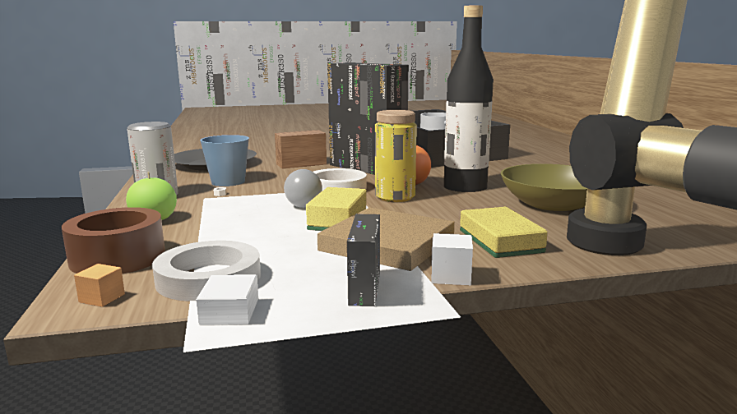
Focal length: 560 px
Q: Which is closer: the sponge near <334, 207>, the block near <300, 149>?
a. the sponge b. the block
A: a
Q: Find the difference in distance from the camera, pixel <710, 347> versus pixel <651, 17>.
a. 4.2 inches b. 22.2 inches c. 7.3 inches d. 12.7 inches
A: b
Q: Give me the range from the camera to pixel <238, 315>.
a. 31.4 inches b. 48.8 inches c. 20.2 inches
A: c
Q: Which of these is closer to the viewer: the bowl near <545, 179> or pixel <158, 303>?
a. the bowl near <545, 179> b. pixel <158, 303>
A: b
Q: what's the real distance pixel <677, 115> to the block near <300, 149>
a. 30.0 inches b. 64.8 inches c. 140.0 inches
A: a
